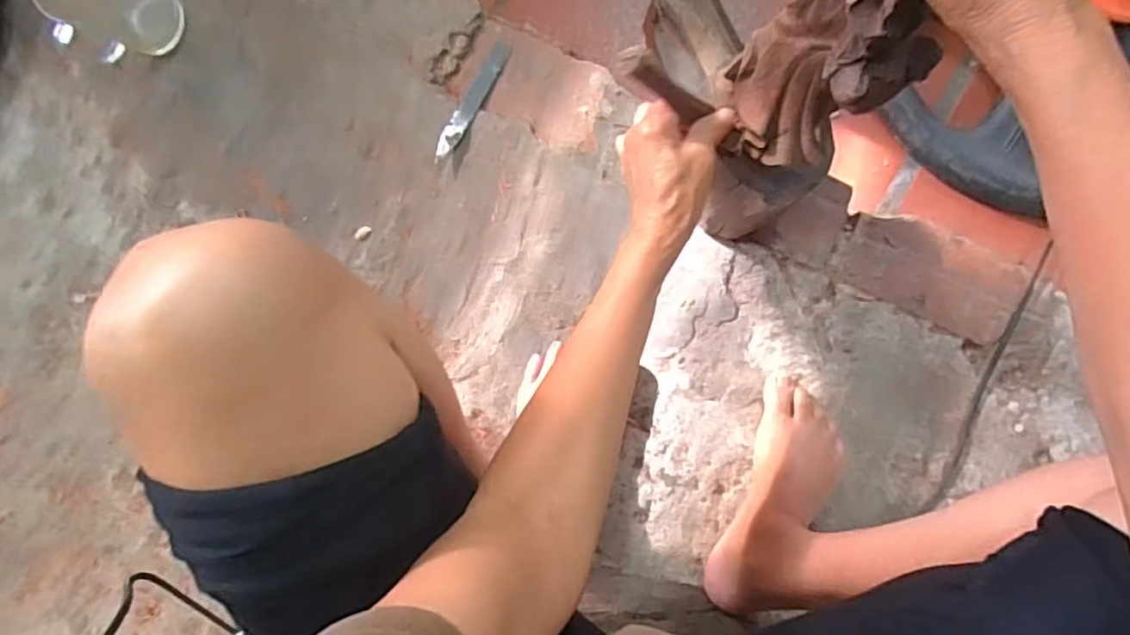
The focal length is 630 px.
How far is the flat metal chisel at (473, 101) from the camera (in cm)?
65.7
